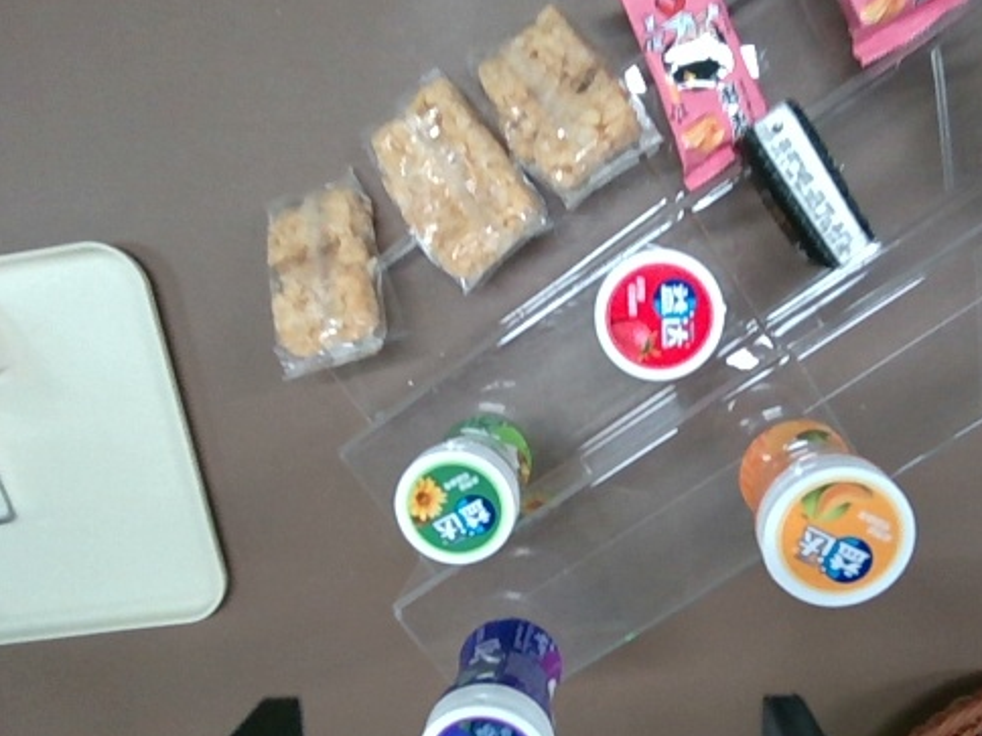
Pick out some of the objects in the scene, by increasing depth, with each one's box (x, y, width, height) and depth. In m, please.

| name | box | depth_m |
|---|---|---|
| orange lidded bottle | [739, 420, 176, 188] | 0.280 |
| black wrapped snack | [739, 101, 142, 167] | 0.339 |

